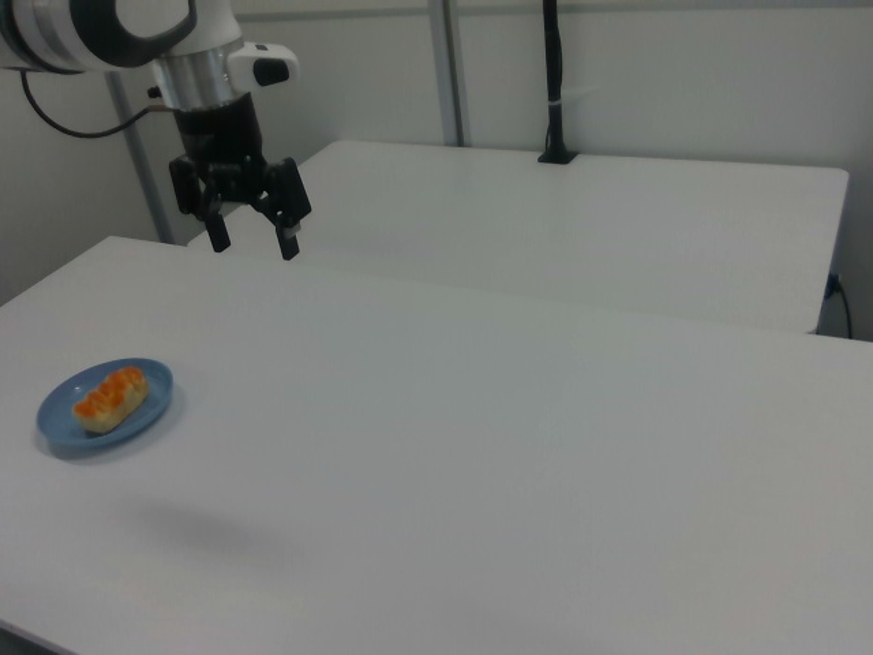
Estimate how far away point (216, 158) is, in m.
0.786
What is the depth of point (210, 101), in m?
0.753
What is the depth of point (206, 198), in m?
0.845
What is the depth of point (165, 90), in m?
0.755
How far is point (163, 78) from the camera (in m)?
0.748
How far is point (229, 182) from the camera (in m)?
0.815
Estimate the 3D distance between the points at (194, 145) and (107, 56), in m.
0.141
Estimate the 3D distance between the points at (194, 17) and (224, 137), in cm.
11.3
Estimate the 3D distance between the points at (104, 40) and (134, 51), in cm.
2.5
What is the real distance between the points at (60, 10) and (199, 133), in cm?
16.8
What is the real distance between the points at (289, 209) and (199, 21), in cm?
18.6
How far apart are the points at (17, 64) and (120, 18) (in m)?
0.132
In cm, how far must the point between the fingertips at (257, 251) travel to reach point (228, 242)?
4.4
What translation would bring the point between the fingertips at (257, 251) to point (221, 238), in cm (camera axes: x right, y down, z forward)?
-4.1, -1.6, 1.2
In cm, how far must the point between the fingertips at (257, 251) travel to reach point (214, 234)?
4.9
